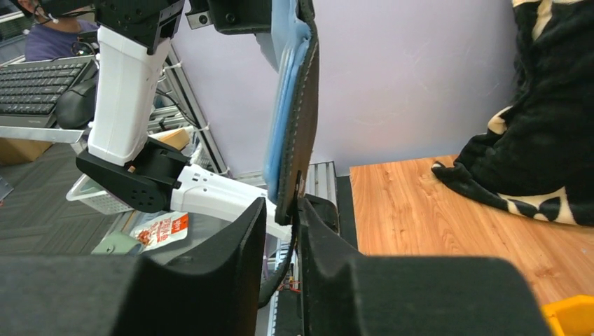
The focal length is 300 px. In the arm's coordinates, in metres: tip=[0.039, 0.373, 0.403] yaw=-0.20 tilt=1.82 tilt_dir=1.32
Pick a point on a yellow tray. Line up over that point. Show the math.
Yellow tray: at (568, 313)
Where the gripper would land: below the picture
Gap right in the picture: about 0.295 m
Gap up in the picture: about 0.092 m
Picture right, in the arm's axes = (cos(yaw), sin(yaw)) = (cos(-0.20), sin(-0.20)) = (0.980, -0.199)
Picture up, in the arm's axes = (-sin(yaw), cos(yaw)) = (0.199, 0.980)
Move = gap right * picture right + gap up * picture up = 0.295 * (0.980, -0.199) + 0.092 * (0.199, 0.980) = (0.307, 0.031) m
New position = tip + move = (0.039, 0.373) + (0.307, 0.031) = (0.346, 0.404) m
Length of the move = sqrt(0.307^2 + 0.031^2) = 0.309 m
Lined up already (within 0.02 m)? 0.309 >= 0.02, so no
